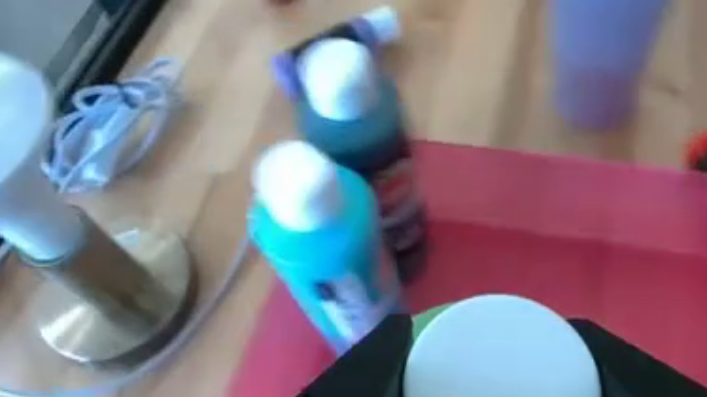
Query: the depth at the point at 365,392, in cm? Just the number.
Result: 7.5
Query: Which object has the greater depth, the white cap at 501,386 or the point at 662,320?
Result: point at 662,320
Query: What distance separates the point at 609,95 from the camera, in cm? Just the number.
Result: 38.5
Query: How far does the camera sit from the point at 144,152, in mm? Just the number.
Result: 471
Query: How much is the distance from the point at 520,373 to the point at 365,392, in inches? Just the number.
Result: 0.8
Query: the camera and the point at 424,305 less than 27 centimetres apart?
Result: no
